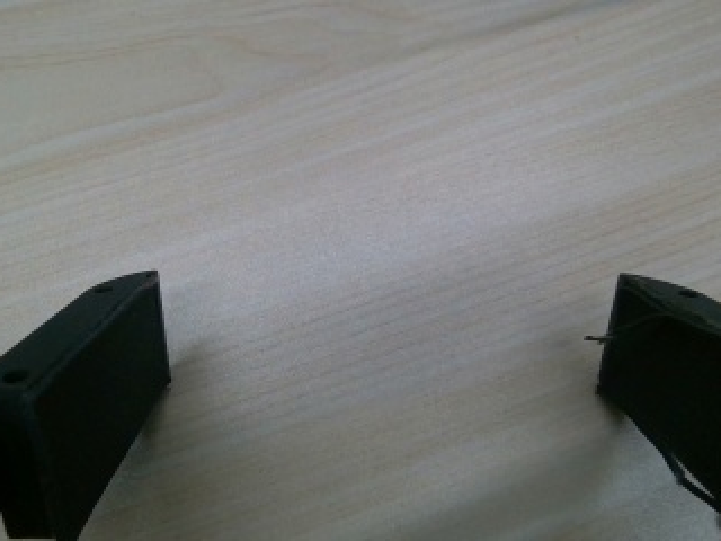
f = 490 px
<question>Compute the norm of the vector from the surface at (652, 285) to the surface at (179, 43). Roughly is fine.</question>
<answer>14 cm</answer>
<question>How far away does the surface at (116, 330) sit from the point where this was shot? Roughly is fine.</question>
<answer>7 cm</answer>
<question>what is distance between the surface at (246, 506) and the surface at (116, 330)
Roughly is fine.</question>
<answer>4 cm</answer>
<question>Give me the range from the camera to the surface at (246, 506). Roughly is fine.</question>
<answer>9 cm</answer>
<question>What distance is the surface at (228, 77) from the camera at? Roughly is fine.</question>
<answer>14 cm</answer>
<question>Estimate how far from the lens the surface at (228, 490) is. Roughly is fine.</question>
<answer>9 cm</answer>
<question>What distance separates the surface at (179, 43) from the camera? Roughly is fine.</question>
<answer>15 cm</answer>
<question>From the surface at (100, 458), how far is the surface at (228, 77)? Roughly is fine.</question>
<answer>11 cm</answer>
